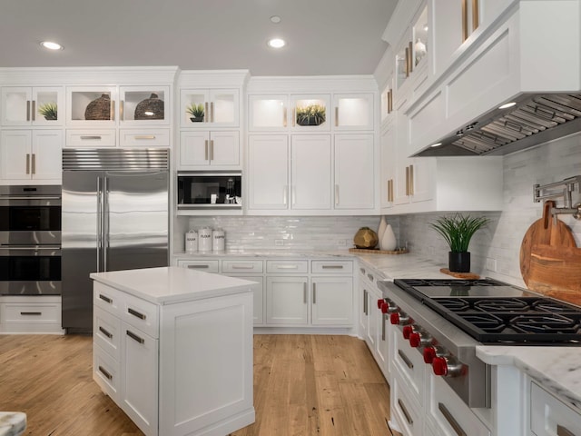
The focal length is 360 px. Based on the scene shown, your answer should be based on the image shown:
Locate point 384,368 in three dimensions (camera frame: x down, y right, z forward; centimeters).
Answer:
(114, 71, 274)

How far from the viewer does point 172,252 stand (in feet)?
12.8

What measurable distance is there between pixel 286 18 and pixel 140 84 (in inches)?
77.1

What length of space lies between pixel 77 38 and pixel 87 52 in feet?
0.96

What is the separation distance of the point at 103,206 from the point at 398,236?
3.39 metres

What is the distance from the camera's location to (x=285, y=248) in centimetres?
445

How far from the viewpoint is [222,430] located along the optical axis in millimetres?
2049

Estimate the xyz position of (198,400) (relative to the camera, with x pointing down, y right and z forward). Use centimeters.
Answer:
(98, -50, 195)

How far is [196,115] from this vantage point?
13.4 ft

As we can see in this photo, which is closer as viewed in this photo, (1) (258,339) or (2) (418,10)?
(2) (418,10)

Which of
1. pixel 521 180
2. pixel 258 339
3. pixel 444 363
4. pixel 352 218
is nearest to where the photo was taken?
pixel 444 363

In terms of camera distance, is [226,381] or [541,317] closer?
[541,317]

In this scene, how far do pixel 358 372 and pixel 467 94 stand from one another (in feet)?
7.66

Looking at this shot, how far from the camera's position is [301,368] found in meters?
3.04

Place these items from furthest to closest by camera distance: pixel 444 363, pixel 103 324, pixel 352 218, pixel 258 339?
pixel 352 218, pixel 258 339, pixel 103 324, pixel 444 363

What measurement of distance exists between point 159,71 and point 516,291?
3859 millimetres

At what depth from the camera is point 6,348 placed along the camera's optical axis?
11.6 ft

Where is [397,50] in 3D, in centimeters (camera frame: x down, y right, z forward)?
(-141, 90, 306)

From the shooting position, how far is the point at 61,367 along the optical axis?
3080 mm

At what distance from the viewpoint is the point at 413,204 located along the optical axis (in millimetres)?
2707

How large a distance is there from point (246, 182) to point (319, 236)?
1.13 meters

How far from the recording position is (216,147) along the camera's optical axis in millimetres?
4086

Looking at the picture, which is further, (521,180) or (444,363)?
(521,180)
